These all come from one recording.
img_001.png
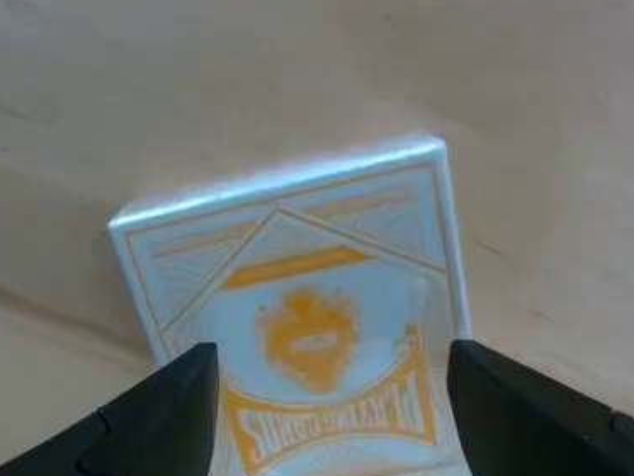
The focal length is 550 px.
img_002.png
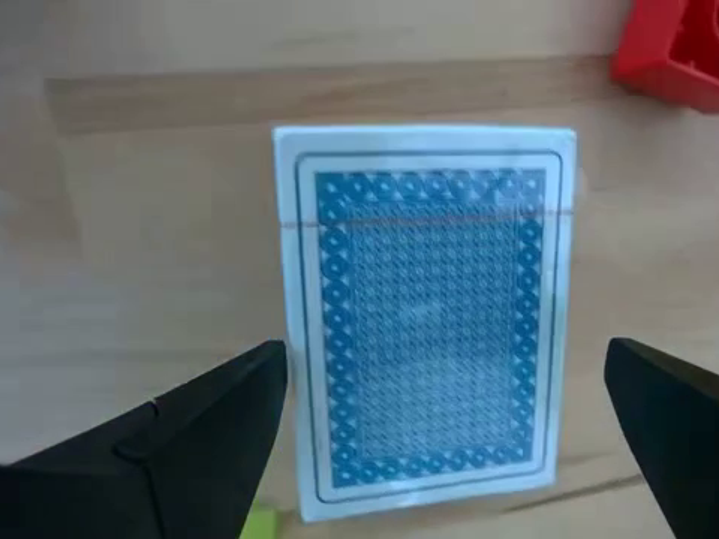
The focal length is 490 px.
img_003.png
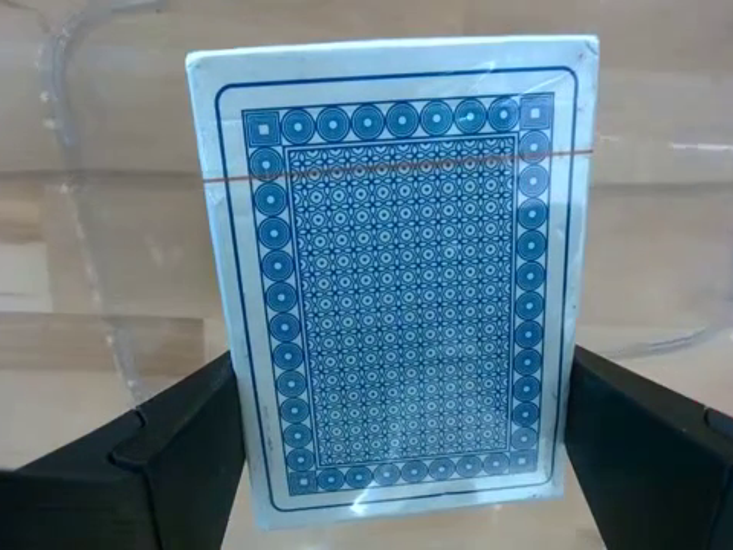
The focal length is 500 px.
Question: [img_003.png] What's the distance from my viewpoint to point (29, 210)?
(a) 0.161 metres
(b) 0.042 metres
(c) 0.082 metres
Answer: a

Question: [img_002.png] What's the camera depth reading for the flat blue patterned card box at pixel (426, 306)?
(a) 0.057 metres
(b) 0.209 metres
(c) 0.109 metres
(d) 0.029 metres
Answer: c

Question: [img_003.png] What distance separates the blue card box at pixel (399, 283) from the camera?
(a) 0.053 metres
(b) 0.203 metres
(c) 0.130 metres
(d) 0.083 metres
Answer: d

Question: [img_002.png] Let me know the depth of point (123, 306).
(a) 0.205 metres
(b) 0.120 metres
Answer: b

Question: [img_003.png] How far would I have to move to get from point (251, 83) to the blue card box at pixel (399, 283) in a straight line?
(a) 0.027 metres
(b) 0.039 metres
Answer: b

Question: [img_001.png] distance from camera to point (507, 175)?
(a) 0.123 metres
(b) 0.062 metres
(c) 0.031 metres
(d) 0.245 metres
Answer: a

